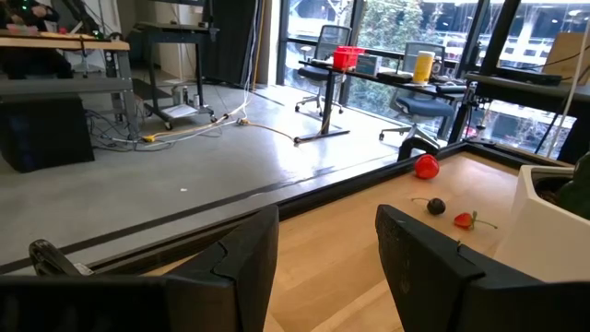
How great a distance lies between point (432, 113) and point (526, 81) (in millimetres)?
1689

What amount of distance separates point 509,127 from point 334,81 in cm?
162.1

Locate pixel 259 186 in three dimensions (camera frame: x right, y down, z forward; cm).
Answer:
(-24.2, 11.2, 188.8)

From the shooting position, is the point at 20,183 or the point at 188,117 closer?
the point at 20,183

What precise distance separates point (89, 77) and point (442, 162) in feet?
7.186

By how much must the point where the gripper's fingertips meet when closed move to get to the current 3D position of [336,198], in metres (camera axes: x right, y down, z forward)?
(0.050, 0.027, 0.353)

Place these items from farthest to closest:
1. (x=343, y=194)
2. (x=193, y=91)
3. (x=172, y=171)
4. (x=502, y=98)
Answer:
(x=193, y=91) → (x=172, y=171) → (x=502, y=98) → (x=343, y=194)

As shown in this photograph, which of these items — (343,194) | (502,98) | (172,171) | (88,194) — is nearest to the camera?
(343,194)

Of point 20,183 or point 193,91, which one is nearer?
point 20,183

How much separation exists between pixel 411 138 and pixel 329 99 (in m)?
2.146

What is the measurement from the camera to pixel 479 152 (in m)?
0.693

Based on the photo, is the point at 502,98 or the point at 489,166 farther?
the point at 502,98

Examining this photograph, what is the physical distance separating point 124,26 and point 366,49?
2742mm

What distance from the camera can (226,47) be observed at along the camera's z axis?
3.544 meters

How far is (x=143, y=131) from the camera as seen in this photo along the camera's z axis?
98.60 inches

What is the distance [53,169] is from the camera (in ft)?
6.128

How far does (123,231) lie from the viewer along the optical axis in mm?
1408

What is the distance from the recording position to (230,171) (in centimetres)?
205.2

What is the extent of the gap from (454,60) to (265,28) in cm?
224.0

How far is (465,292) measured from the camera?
5.8 cm

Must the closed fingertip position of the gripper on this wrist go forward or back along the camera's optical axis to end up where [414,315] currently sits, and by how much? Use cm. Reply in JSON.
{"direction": "back", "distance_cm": 3.2}

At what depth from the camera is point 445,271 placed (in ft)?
0.210

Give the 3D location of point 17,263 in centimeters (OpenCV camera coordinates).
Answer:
(-112.8, 37.9, 118.9)

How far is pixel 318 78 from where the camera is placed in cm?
337.9

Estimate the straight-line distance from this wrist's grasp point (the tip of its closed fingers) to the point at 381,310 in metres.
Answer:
0.221

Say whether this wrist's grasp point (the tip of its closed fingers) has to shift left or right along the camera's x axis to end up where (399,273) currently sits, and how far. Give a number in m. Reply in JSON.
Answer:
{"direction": "right", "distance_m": 0.019}

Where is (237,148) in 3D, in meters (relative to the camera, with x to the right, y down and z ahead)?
(-0.484, -0.168, 2.396)
